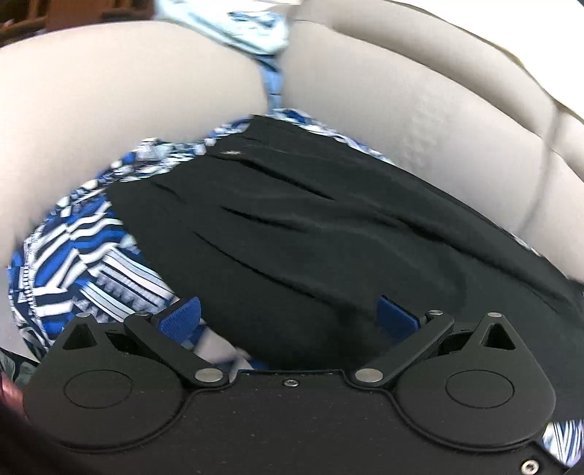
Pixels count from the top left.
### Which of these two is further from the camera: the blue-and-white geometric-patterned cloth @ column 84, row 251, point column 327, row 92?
Point column 327, row 92 is deeper.

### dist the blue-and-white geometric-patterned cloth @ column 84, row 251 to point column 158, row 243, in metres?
Around 0.069m, point to point.

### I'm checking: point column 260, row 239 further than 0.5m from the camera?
No

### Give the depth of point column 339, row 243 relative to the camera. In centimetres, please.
Depth: 21.7cm.

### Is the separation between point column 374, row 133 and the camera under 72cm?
Yes

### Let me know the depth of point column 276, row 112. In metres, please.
Roughly 0.490m.

